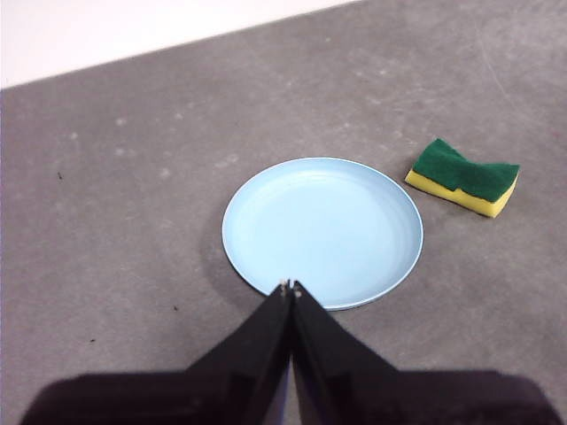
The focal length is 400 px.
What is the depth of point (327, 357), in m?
0.08
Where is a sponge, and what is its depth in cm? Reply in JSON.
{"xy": [441, 173], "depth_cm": 44.4}
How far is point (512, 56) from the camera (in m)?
0.67
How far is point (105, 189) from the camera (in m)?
0.48
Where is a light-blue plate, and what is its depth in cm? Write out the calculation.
Pixel: (325, 223)
Edge pixels: (227, 208), (418, 254)
Apparent size = √((418 - 227)² + (254 - 208)²) = 196 px
Actual size ≈ 19.9 cm
Depth = focal length × actual size / apparent size = 400 × 19.9 / 196 = 40.6 cm
